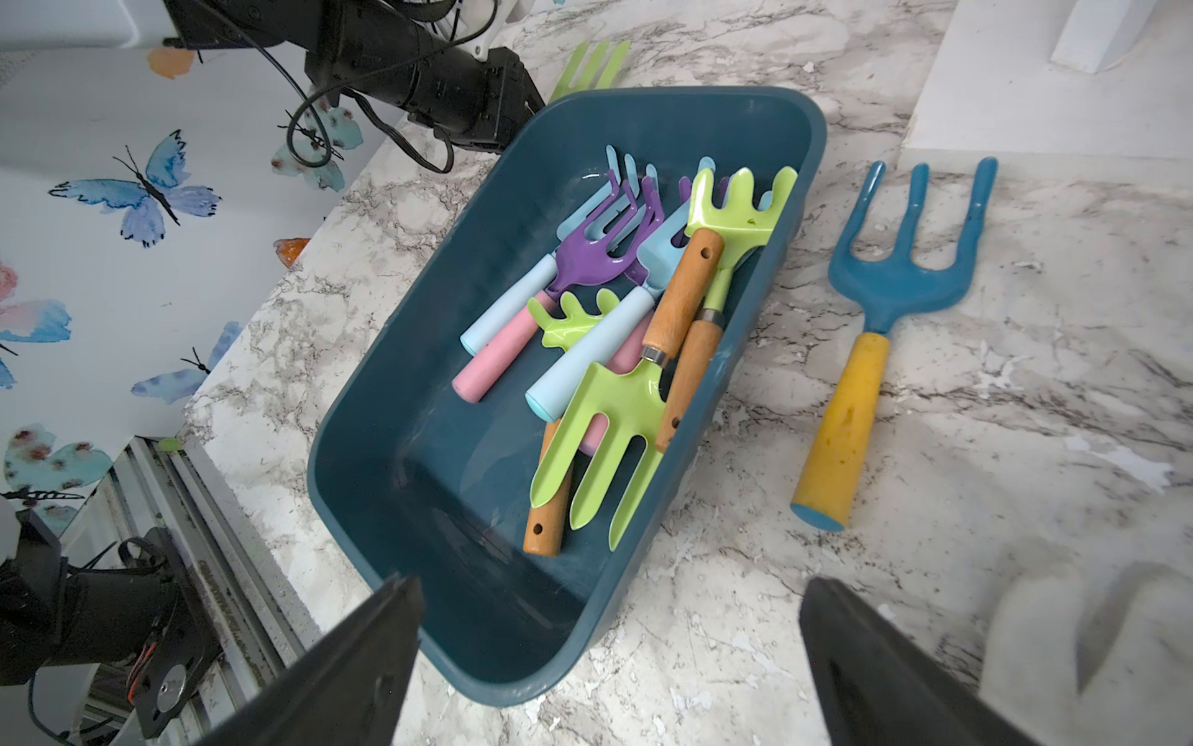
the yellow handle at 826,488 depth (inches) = 8
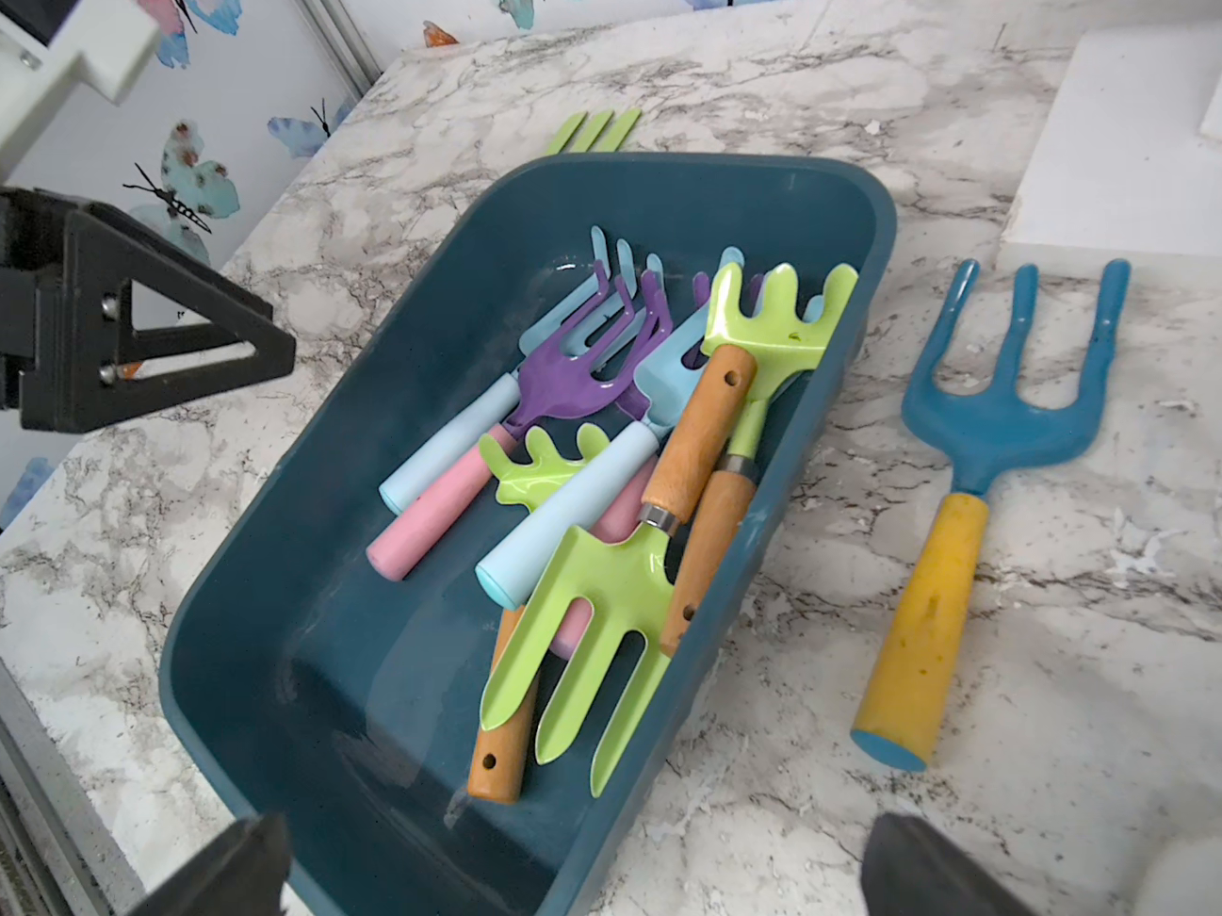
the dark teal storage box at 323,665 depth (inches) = 14
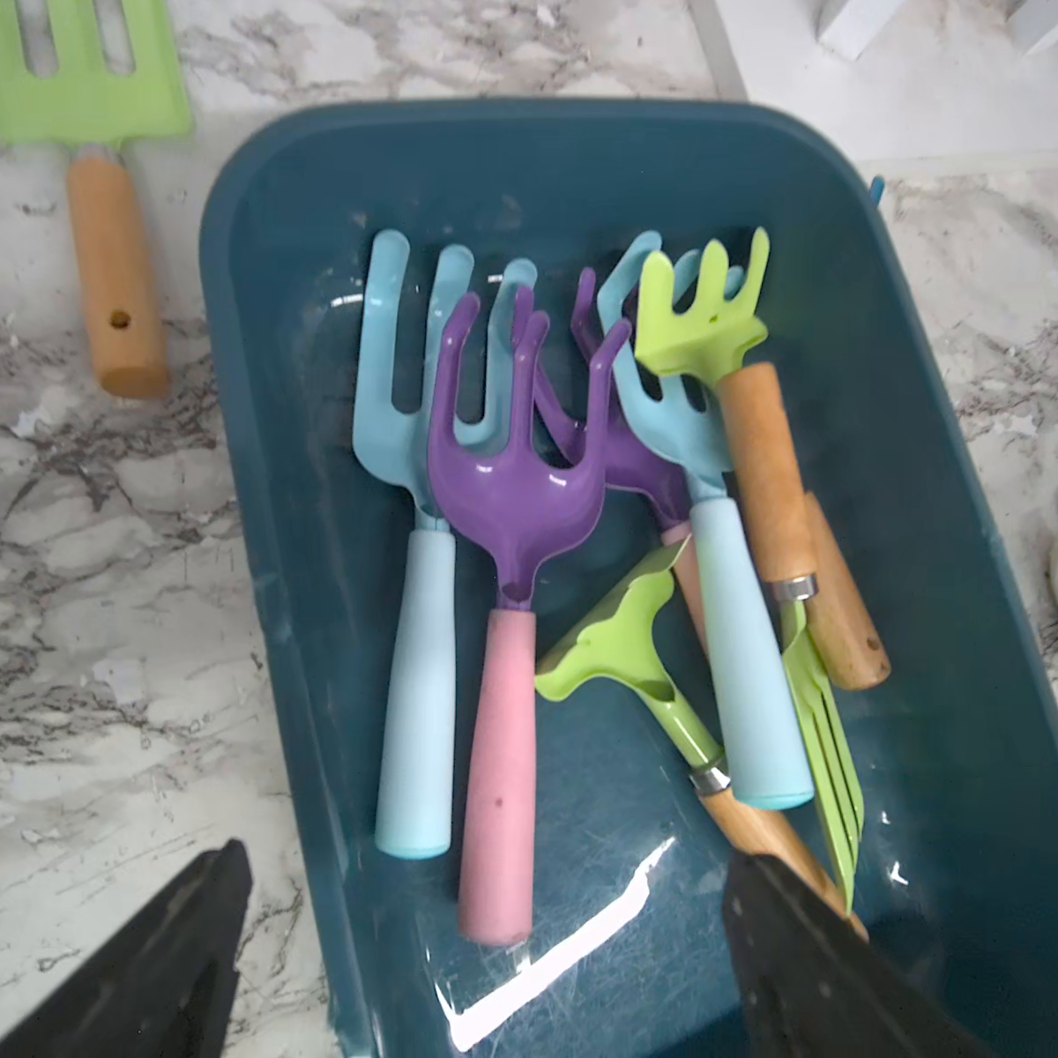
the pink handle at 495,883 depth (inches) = 7
